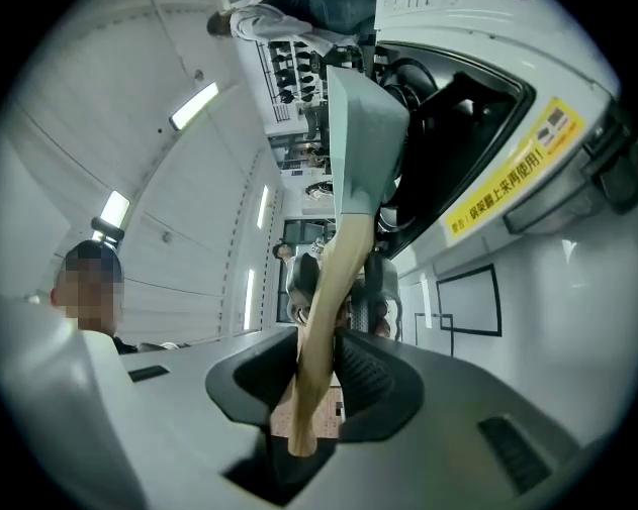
(1) please estimate depth for point x=203, y=136
Solution: 1.71m
(2) please estimate depth for point x=240, y=282
Solution: 2.85m
(3) please estimate depth for point x=225, y=267
Solution: 2.62m
